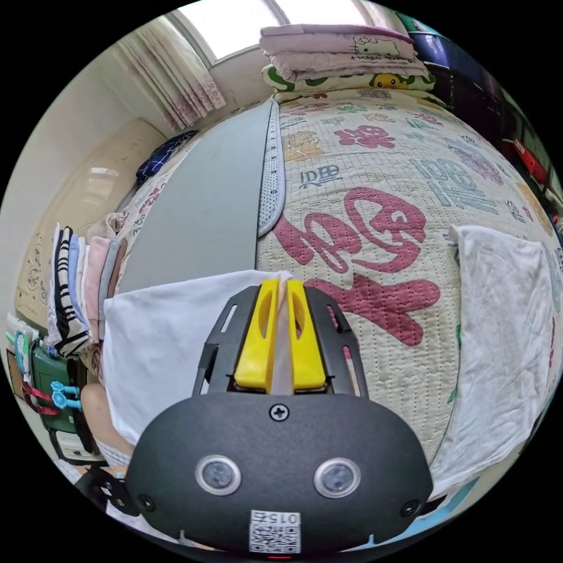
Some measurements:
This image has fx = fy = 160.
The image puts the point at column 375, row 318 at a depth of 19 cm.
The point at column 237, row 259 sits 27 cm from the camera.
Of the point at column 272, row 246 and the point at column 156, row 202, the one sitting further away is the point at column 156, row 202.
